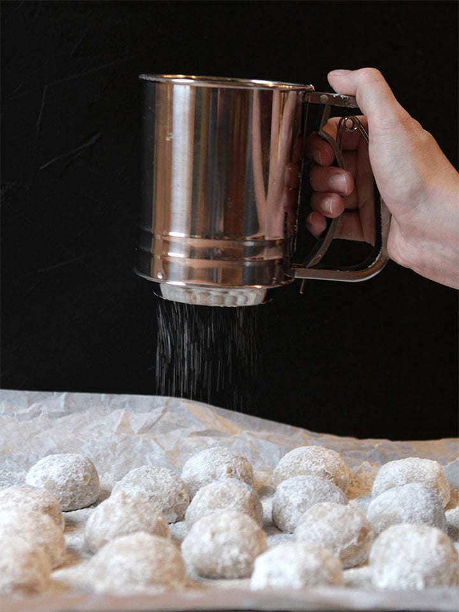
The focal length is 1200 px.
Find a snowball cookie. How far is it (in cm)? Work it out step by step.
Location: (137, 564)
Edge pixels: (91, 568), (183, 561)
Size in the image = √((183 − 91)² + (568 − 561)²) = 92 px
Physical size ≈ 4.2 cm
Depth = focal length × physical size / size in the image = 1200 × 4.2 / 92 = 54.8 cm
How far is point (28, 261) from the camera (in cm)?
82.2
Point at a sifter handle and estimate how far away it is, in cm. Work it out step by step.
Location: (332, 224)
Edge pixels: (338, 94), (347, 281)
Size in the image = √((347 − 338)² + (281 − 94)²) = 187 px
Physical size ≈ 10.7 cm
Depth = focal length × physical size / size in the image = 1200 × 10.7 / 187 = 68.7 cm
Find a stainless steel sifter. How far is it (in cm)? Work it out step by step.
Location: (235, 189)
Edge pixels: (208, 78), (262, 300)
Size in the image = √((262 − 208)² + (300 − 78)²) = 228 px
Physical size ≈ 11.7 cm
Depth = focal length × physical size / size in the image = 1200 × 11.7 / 228 = 61.6 cm
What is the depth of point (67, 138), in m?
0.80
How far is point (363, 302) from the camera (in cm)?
85.2
